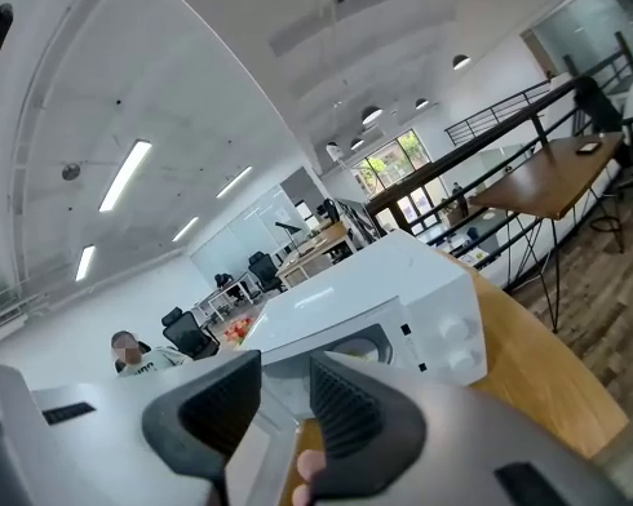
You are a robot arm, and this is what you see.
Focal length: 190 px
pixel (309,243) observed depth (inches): 105.6
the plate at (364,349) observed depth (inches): 19.0
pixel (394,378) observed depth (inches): 2.7
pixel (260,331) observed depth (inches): 16.8
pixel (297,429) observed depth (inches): 14.5
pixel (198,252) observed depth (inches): 214.6
